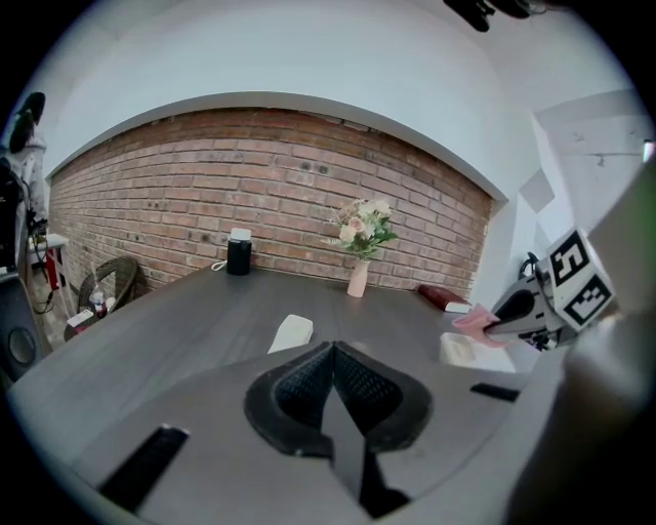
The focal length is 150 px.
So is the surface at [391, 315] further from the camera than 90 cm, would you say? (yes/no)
no
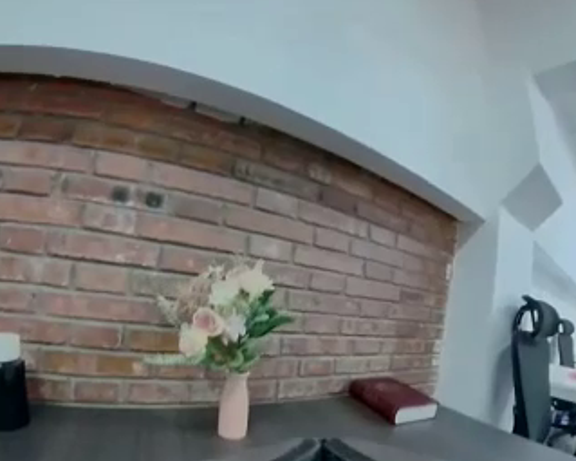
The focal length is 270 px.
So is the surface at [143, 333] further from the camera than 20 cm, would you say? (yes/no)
yes
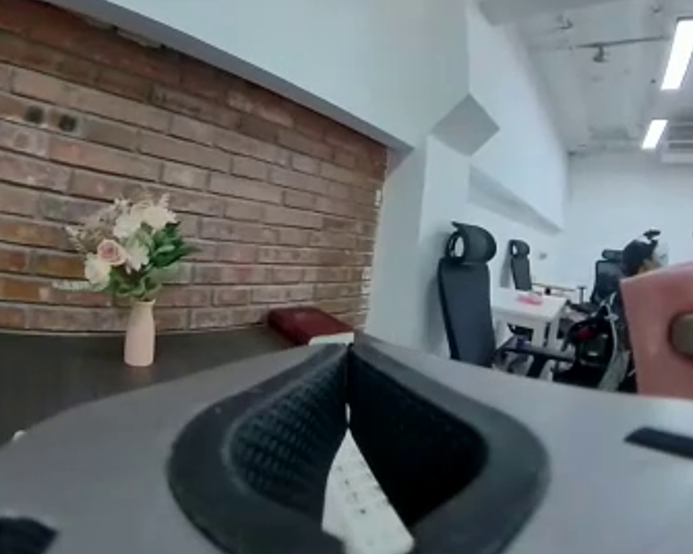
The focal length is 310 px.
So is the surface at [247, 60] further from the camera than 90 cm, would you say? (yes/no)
no
